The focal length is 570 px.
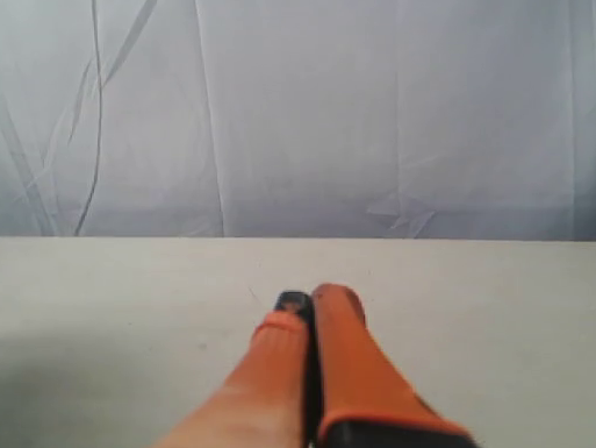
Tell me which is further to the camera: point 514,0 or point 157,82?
point 157,82

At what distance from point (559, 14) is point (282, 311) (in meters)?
0.628

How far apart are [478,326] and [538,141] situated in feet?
0.916

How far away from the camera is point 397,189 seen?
72.5cm

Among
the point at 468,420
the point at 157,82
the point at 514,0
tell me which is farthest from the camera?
the point at 157,82

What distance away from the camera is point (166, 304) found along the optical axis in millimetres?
586

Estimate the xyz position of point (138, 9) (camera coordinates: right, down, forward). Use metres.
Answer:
(-0.185, -0.249, 0.660)

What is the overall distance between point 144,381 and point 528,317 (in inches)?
13.36

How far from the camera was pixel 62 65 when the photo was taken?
0.702 meters

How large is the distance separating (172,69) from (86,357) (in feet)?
1.143

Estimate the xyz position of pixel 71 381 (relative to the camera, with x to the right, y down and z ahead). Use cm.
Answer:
(-18.4, 12.6, 48.8)

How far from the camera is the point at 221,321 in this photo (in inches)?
21.67

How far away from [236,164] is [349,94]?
171 millimetres

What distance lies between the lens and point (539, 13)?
611mm

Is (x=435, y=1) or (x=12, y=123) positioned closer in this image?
(x=435, y=1)

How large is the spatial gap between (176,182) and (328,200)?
0.201 metres

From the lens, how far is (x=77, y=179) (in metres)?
0.772

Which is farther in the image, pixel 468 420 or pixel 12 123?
pixel 12 123

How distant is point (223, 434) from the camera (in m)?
0.069

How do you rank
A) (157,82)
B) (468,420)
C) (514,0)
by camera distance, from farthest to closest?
1. (157,82)
2. (514,0)
3. (468,420)

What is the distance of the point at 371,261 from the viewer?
0.637 meters

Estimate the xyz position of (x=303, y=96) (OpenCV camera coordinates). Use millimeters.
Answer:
(7, -155, 683)

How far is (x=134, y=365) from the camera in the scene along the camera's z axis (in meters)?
0.499
